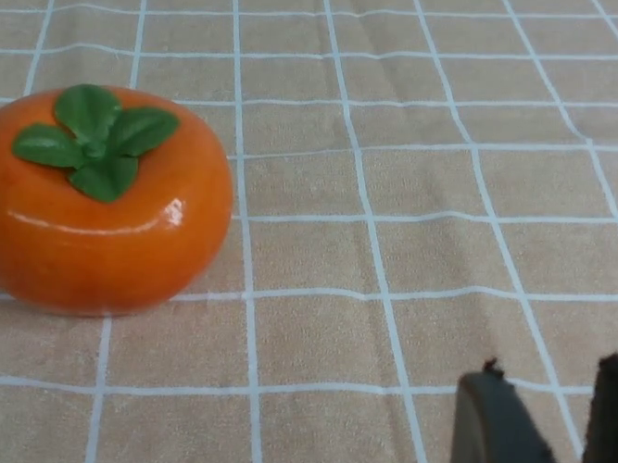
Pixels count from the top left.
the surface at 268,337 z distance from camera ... 28.1 centimeters
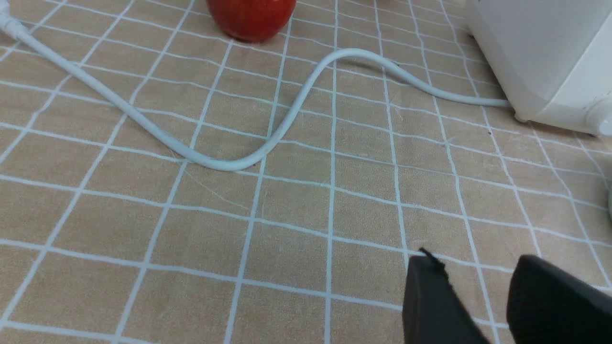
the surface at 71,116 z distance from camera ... 26.5 centimeters
